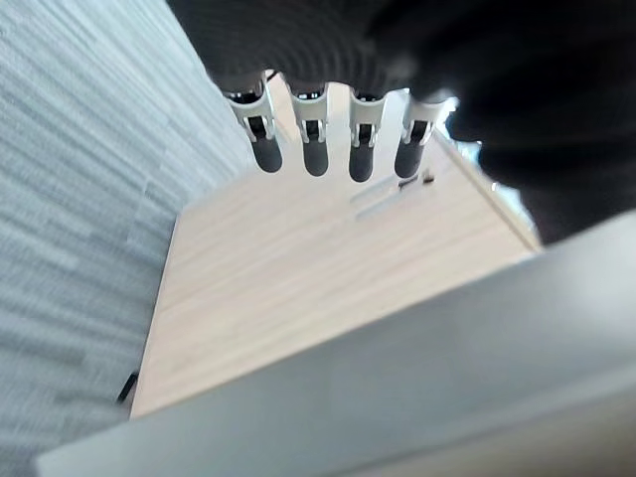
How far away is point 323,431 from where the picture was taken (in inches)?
3.65

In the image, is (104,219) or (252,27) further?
(104,219)

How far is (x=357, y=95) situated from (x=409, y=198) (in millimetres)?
575

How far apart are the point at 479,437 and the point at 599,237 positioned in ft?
0.22

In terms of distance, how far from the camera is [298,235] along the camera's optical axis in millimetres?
745

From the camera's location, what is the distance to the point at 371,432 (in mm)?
88

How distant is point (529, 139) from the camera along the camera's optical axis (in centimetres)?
6.5

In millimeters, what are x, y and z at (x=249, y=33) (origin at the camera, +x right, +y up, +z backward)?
(-16, 47, -65)

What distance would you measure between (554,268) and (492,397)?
0.04 m

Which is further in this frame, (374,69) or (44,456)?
(44,456)

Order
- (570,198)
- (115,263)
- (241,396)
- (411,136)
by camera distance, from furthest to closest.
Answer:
(115,263)
(411,136)
(241,396)
(570,198)

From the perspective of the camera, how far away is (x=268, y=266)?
2.387 feet

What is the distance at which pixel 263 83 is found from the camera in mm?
94

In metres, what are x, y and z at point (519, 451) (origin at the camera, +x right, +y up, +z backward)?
(0.053, -0.053, -0.085)

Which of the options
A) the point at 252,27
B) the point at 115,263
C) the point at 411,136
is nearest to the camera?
the point at 252,27

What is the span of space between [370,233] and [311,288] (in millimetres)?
171

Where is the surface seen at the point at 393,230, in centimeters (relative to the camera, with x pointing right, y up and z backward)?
(13.9, 5.4, -63.6)

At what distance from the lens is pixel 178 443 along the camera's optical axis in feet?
0.35

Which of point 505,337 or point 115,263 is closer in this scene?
point 505,337

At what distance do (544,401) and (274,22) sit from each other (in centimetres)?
10.5

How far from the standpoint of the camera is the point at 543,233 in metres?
0.09

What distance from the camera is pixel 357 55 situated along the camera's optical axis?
65 mm

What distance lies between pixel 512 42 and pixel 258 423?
0.377 feet
